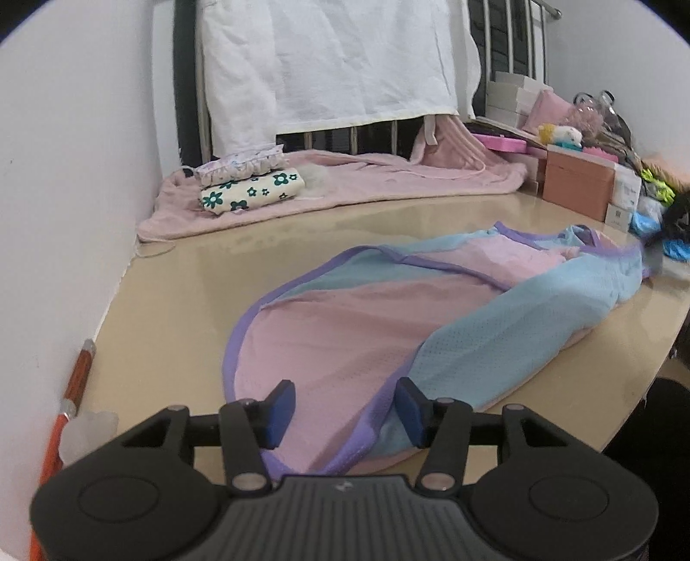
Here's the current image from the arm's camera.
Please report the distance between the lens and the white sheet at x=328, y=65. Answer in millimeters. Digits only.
616
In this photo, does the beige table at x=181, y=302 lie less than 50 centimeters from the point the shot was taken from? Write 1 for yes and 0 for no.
1
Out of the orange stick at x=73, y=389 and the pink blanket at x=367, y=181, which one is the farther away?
pink blanket
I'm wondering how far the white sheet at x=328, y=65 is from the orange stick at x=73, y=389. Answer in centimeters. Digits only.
81.7
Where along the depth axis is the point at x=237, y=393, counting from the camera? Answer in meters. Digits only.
0.176
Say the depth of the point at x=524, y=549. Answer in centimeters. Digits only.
3.8
